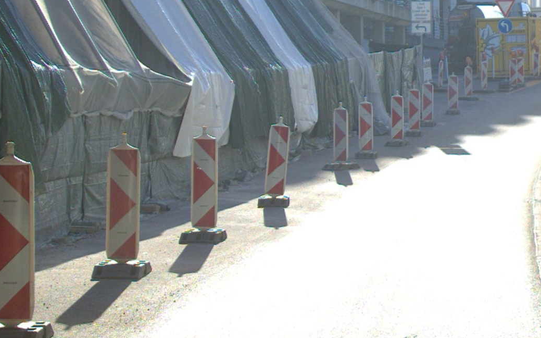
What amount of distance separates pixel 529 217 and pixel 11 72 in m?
8.89

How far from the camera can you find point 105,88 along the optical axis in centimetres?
2189

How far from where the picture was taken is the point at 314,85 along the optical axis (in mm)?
38397

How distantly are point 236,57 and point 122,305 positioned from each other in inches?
674

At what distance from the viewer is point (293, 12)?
42.1 metres

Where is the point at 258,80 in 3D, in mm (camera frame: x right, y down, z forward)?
(-218, -1570, 32074)

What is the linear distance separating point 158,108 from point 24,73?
657 centimetres

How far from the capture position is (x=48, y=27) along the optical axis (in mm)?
20832

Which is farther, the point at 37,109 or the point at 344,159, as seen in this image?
the point at 344,159

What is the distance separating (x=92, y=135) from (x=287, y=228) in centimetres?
275

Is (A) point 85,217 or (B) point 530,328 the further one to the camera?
(A) point 85,217

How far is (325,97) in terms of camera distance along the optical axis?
39956 mm

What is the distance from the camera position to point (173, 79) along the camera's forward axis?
25506 millimetres

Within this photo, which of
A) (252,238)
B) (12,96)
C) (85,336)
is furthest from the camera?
(252,238)

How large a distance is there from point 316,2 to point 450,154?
909cm

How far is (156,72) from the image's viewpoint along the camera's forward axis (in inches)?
978

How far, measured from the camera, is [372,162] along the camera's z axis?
3673 centimetres

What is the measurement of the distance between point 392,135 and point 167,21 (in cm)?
1794

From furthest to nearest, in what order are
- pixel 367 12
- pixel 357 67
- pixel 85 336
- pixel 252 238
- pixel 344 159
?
pixel 367 12 > pixel 357 67 > pixel 344 159 > pixel 252 238 > pixel 85 336

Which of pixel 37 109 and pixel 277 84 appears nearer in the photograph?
pixel 37 109

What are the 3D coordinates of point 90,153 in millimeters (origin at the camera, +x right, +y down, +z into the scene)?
(-2164, -187, 21619)

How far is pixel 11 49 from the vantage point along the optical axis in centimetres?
1836

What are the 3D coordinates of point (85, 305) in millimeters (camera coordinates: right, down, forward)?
(-1460, 1074, 14173)
